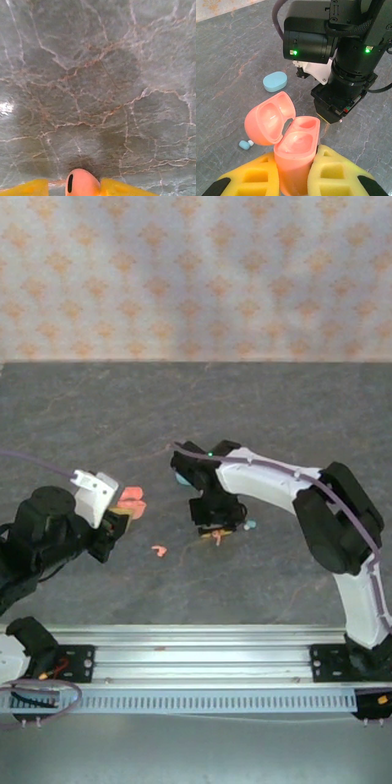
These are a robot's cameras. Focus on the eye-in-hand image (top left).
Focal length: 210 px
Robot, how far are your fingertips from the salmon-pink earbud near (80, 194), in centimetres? Approximately 0.4 cm.
